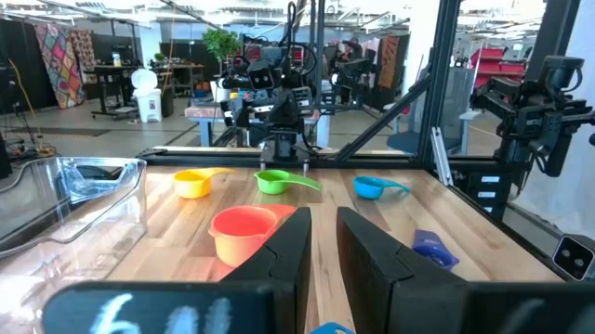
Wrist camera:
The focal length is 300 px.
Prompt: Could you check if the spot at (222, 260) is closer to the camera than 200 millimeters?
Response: no

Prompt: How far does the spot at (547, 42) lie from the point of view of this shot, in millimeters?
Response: 2053 millimeters

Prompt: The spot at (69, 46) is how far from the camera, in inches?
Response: 172.3 inches

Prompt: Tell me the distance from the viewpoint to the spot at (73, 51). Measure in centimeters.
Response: 441.4 centimeters

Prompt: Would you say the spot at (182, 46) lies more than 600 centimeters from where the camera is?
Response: no

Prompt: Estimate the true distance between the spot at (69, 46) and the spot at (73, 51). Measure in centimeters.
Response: 7.7 centimeters

